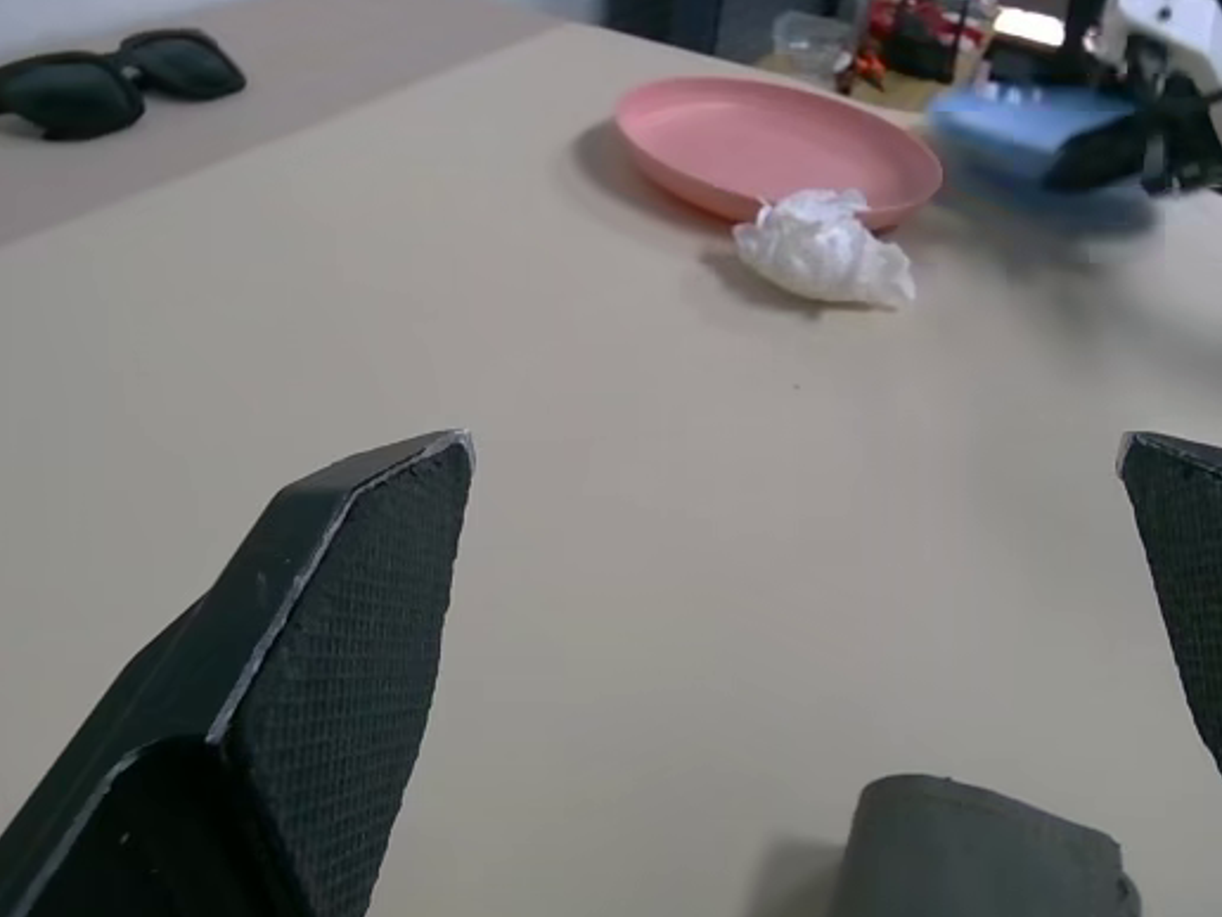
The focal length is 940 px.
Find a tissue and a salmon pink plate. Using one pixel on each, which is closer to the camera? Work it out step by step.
Tissue: pixel (808, 245), depth ≈ 41.7 cm
Salmon pink plate: pixel (735, 145), depth ≈ 56.8 cm
Compare the depths: 41.7 < 56.8
Closer to the camera: tissue
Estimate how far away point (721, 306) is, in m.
0.42
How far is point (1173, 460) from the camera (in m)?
0.09
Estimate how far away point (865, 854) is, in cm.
19.4
